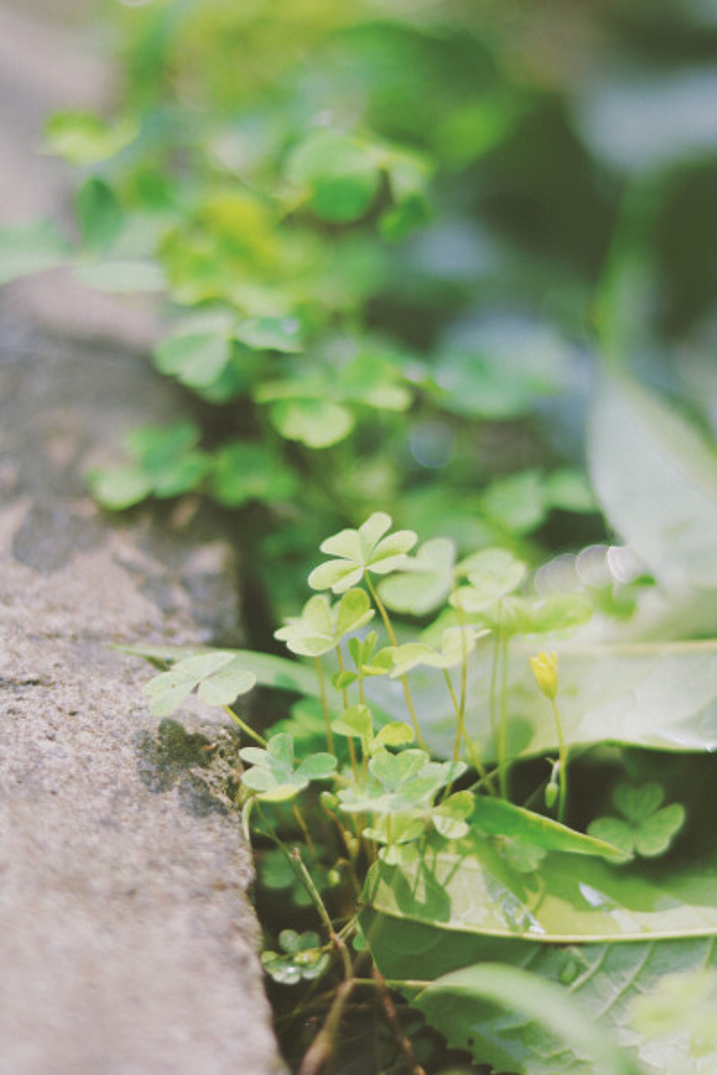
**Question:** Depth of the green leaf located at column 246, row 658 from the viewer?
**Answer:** ~0.208 meters.

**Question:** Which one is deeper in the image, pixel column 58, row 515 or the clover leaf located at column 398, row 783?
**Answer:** Pixel column 58, row 515.

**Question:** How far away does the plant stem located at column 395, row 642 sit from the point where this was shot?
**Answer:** ~0.197 meters.

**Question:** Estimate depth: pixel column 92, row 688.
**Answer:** ~0.200 meters.

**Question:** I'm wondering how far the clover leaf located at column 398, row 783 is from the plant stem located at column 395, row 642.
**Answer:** ~0.024 meters.

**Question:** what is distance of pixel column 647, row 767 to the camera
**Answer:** ~0.206 meters.

